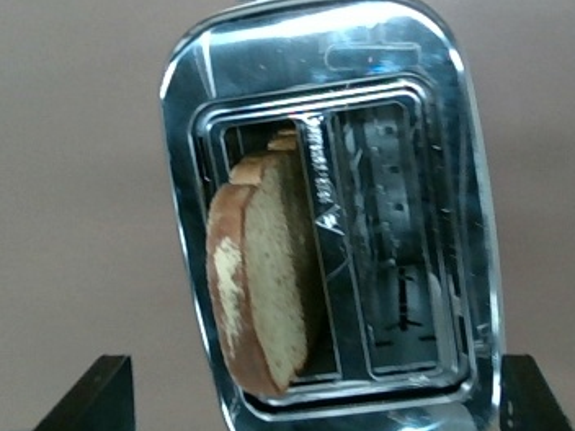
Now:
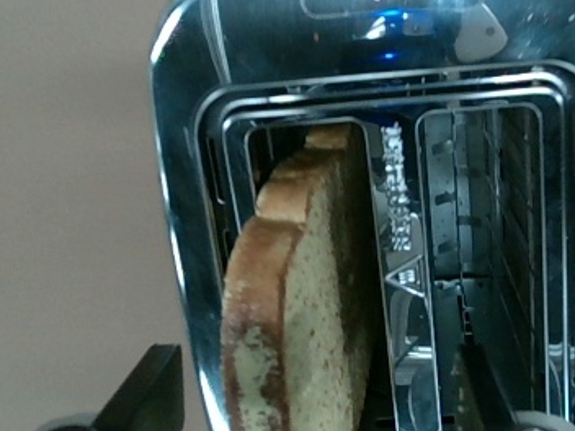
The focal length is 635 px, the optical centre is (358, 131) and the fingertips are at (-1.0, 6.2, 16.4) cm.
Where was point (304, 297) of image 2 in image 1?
[260, 229]
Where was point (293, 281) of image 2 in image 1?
[251, 215]
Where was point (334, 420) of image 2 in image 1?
[287, 323]
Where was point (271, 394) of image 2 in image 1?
[238, 279]
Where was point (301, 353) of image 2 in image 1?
[258, 262]
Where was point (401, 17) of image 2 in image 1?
[313, 52]
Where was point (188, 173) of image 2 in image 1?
[186, 159]
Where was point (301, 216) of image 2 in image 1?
[257, 179]
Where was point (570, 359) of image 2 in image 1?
[447, 277]
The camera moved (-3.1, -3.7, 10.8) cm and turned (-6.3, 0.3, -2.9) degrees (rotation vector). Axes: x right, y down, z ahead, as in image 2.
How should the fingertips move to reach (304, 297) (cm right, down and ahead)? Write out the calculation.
Match in image 1: (260, 229)
Lens distortion: small
Without the rotation = (260, 229) rotated by (6.3, -0.3, 2.9) degrees = (255, 153)
Disparity in y = 153 − 297 = -144 px
Pixels from centre = 153 − 131 = 22 px
Depth = (focal length × move down − pixels from centre × move ahead) / disparity = (635 × (-3.7) − 22 × 10.8) / (-144) = (-2349.5 − 237.6) / (-144) = -2587.1 / (-144) = 18.0 cm
Right of the camera = (x − centre x) × depth / focal length = (304 − 358) × 18.0 / 635 = -1.5 cm
Down from the camera = (y − centre y) × depth / focal length = (297 − 131) × 18.0 / 635 = 4.7 cm
From the fingertips = (right, down, depth) − fingertips = (-1.5, 4.7, 18.0) − (-1.0, 6.2, 16.4) = (-0.5, -1.5, 1.6) cm
Would closing now pinch that exact spot? no
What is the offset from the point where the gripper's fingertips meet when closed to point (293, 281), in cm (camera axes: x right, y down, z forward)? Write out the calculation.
Match in image 1: (251, 215)
Lens distortion: small
Without the rotation = (251, 215) rotated by (6.3, -0.3, 2.9) degrees = (246, 139)
Disparity in y = 139 − 281 = -142 px
Pixels from centre = 139 − 131 = 8 px
Depth = (focal length × move down − pixels from centre × move ahead) / disparity = (635 × (-3.7) − 8 × 10.8) / (-142) = (-2349.5 − 86.4) / (-142) = -2435.9 / (-142) = 17.2 cm
Right of the camera = (x − centre x) × depth / focal length = (293 − 358) × 17.2 / 635 = -1.8 cm
Down from the camera = (y − centre y) × depth / focal length = (281 − 131) × 17.2 / 635 = 4.1 cm
From the fingertips = (right, down, depth) − fingertips = (-1.8, 4.1, 17.2) − (-1.0, 6.2, 16.4) = (-0.8, -2.1, 0.8) cm
Would closing now pinch that exact spot? no
